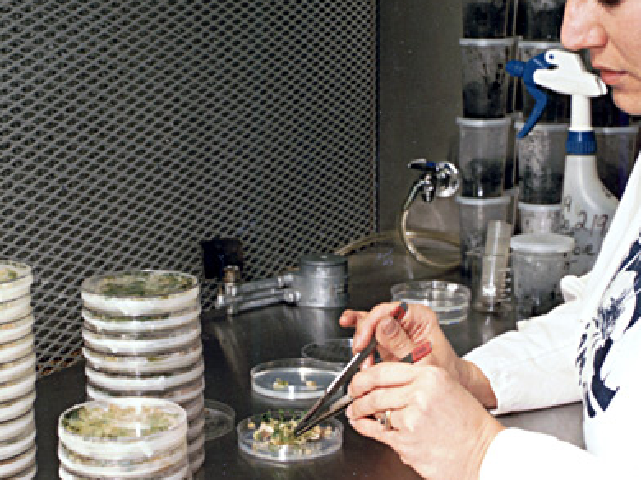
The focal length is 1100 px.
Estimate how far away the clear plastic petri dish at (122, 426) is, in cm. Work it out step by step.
Edge pixels: (57, 432), (188, 427)
True size: about 12.9 cm
Apparent size = sqrt((188 - 57)^2 + (432 - 427)^2) = 131 px
Distance from the camera = focal length * true size / apparent size = 1100 * 12.9 / 131 = 108.3 cm
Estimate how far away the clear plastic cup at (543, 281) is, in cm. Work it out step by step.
Edge pixels: (536, 233), (536, 316)
True size: about 13.9 cm
Apparent size = 316 - 233 = 83 px
Distance from the camera = focal length * true size / apparent size = 1100 * 13.9 / 83 = 184.2 cm
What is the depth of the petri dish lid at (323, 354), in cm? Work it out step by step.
Edge pixels: (301, 353), (353, 351)
True size: about 7.8 cm
Apparent size = sqrt((353 - 301)^2 + (353 - 351)^2) = 52 px
Distance from the camera = focal length * true size / apparent size = 1100 * 7.8 / 52 = 165.0 cm
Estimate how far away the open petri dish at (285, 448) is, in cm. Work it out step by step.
Edge pixels: (237, 439), (344, 433)
True size: about 12.8 cm
Apparent size = sqrt((344 - 237)^2 + (439 - 433)^2) = 107 px
Distance from the camera = focal length * true size / apparent size = 1100 * 12.8 / 107 = 131.6 cm
